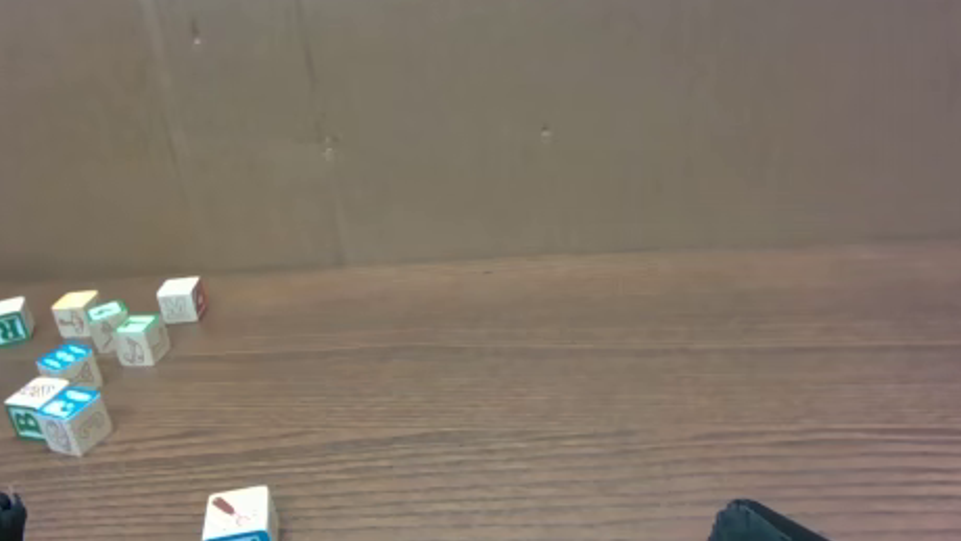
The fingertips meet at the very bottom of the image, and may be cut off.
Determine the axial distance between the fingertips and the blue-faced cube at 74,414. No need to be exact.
About 28 cm.
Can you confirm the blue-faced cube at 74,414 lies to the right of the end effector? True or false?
False.
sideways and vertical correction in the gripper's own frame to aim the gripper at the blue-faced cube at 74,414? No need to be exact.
20 cm to the left; 18 cm down.
